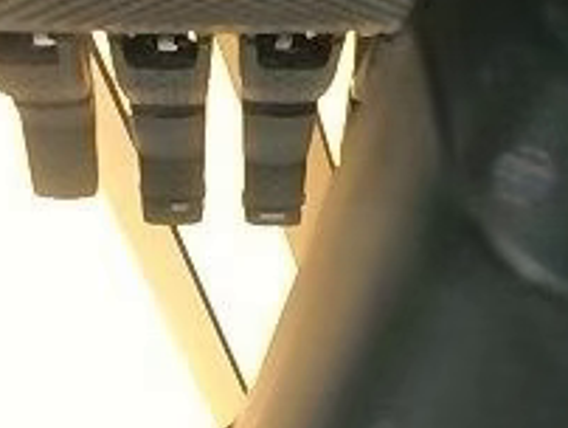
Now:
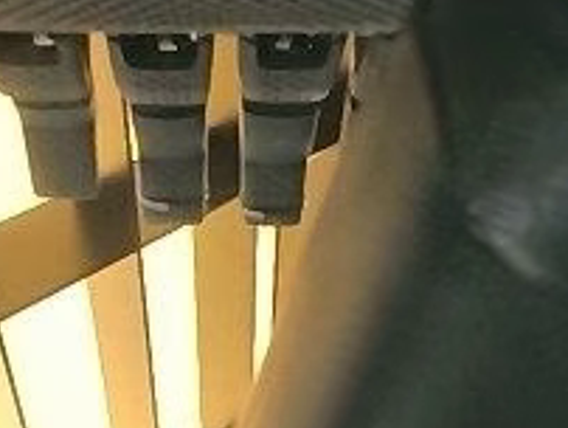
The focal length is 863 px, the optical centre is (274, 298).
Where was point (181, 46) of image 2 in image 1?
on the gripper
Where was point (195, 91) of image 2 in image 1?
on the gripper
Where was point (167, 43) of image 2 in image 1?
on the gripper
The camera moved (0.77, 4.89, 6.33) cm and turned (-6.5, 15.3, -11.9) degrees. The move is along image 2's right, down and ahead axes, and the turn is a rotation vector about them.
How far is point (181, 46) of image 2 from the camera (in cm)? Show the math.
Same point in image 1: it moves with the camera, so can't triangulate
Depth by eye ~ 10.6 cm
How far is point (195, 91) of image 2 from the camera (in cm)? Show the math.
Same point in image 1: it moves with the camera, so can't triangulate
Depth by eye ~ 12.0 cm
